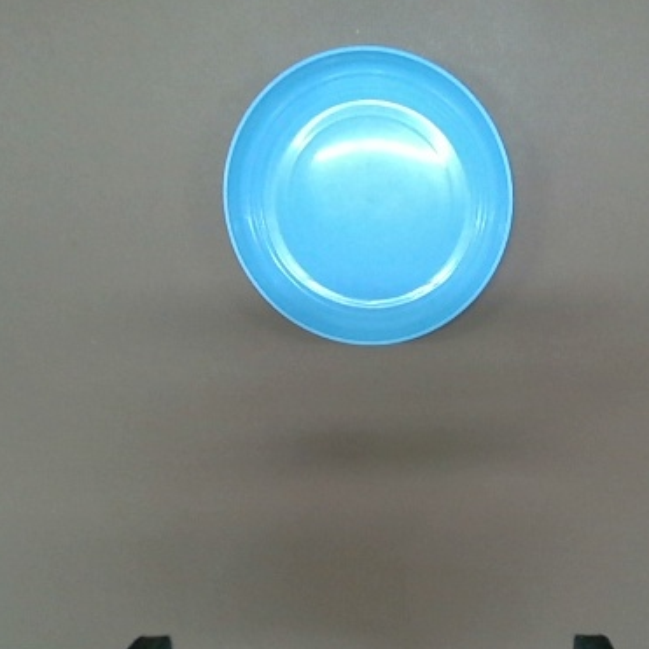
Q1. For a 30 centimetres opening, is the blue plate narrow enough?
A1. yep

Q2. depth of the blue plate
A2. about 48.2 centimetres

